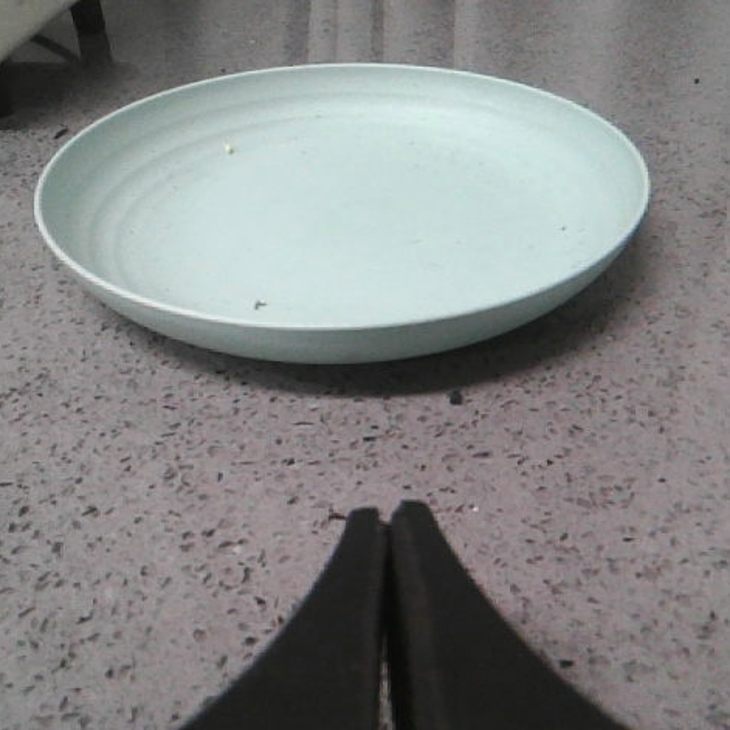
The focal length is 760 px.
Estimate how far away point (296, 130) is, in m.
0.332
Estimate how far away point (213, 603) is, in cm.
15.6
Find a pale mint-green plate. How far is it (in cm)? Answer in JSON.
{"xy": [318, 213], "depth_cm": 28.1}
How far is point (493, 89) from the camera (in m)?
0.328
